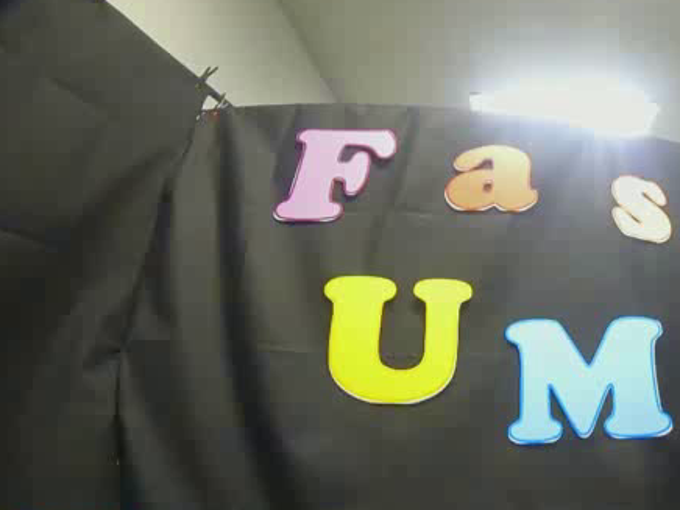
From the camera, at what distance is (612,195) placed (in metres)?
1.156

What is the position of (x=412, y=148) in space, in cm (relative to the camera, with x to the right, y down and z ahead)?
(16.9, -32.4, 136.3)

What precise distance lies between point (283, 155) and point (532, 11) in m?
1.759

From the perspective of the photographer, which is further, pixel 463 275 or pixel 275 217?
pixel 275 217

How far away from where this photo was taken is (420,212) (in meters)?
1.256

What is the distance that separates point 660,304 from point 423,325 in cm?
54.3

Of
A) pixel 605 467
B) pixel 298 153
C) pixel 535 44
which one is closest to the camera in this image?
pixel 605 467

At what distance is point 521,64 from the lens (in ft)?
8.758

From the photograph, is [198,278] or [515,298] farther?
[198,278]

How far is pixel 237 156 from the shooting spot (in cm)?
137.9

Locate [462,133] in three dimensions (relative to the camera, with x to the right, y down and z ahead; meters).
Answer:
(0.300, -0.386, 1.368)

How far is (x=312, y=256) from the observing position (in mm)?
1241

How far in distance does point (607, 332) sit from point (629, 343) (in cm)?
5.6

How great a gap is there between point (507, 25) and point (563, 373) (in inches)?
90.38

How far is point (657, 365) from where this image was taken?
0.895 m

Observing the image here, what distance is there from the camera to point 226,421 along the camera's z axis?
1.076 meters

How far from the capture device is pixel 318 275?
1.217 metres

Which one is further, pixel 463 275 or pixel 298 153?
pixel 298 153

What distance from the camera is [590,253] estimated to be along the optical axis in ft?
3.555

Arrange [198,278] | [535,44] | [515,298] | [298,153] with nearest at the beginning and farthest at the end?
[515,298], [198,278], [298,153], [535,44]

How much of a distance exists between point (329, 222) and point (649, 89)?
2286mm

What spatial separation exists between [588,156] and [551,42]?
162.9 centimetres

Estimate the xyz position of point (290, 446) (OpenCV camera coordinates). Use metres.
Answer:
(-0.130, 0.440, 1.031)
